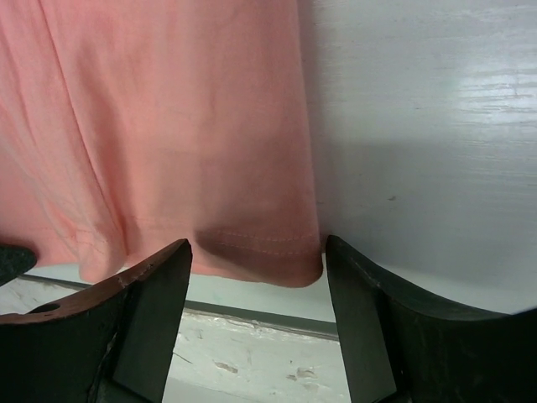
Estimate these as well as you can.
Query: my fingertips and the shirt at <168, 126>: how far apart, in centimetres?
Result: Approx. 6 cm
